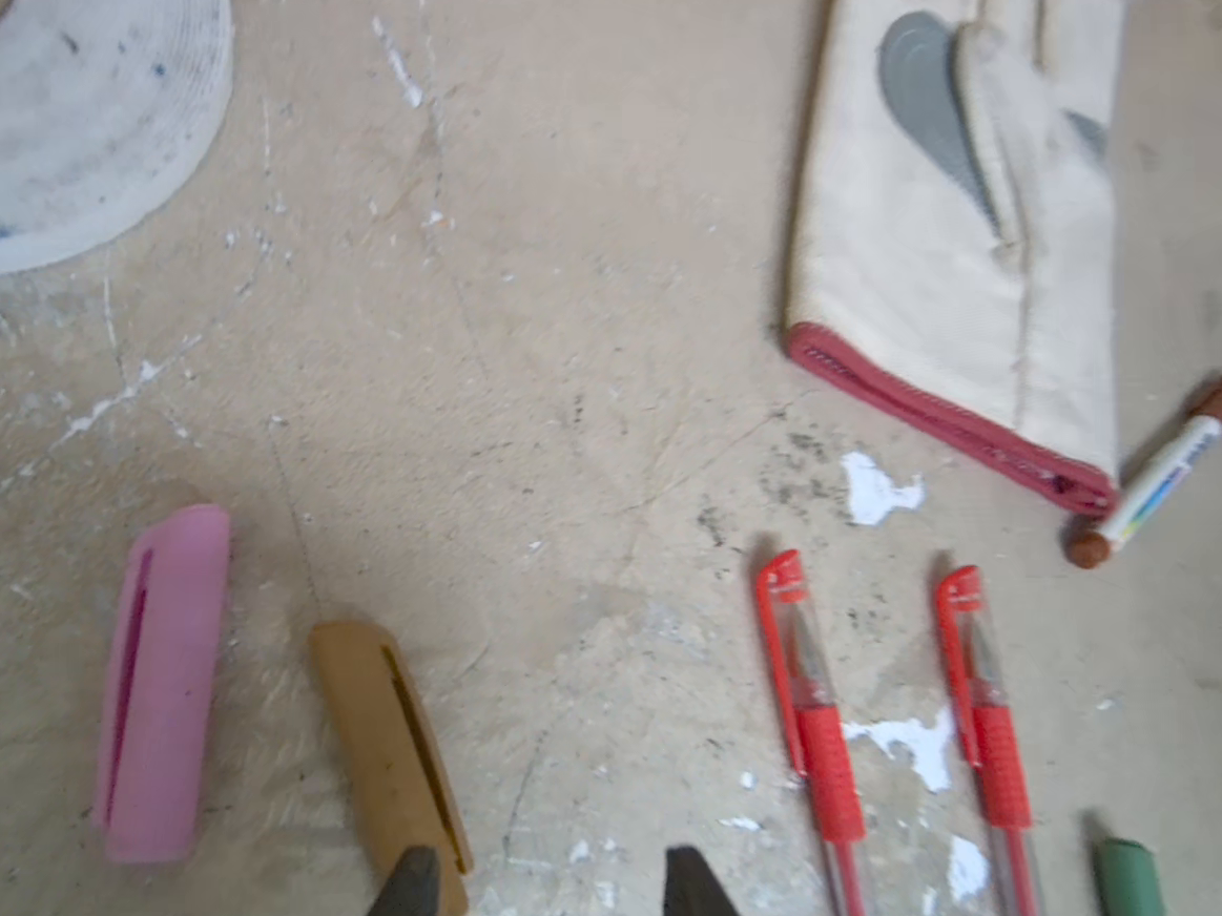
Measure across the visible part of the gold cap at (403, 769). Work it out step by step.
Real size: about 1.8 cm
Edges: (347, 787), (440, 758)
Size in the image = sqrt((440 - 347)^2 + (787 - 758)^2) = 97 px
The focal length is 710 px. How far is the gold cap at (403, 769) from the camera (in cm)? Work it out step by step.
Distance = focal length * real size / size in the image = 710 * 1.8 / 97 = 13.2 cm
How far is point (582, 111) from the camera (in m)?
0.203
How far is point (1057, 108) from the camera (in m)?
0.261
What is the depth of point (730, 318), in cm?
20.4
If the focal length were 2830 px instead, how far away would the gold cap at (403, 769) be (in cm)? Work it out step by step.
Distance = focal length * real size / size in the image = 2830 * 1.8 / 97 = 52.5 cm
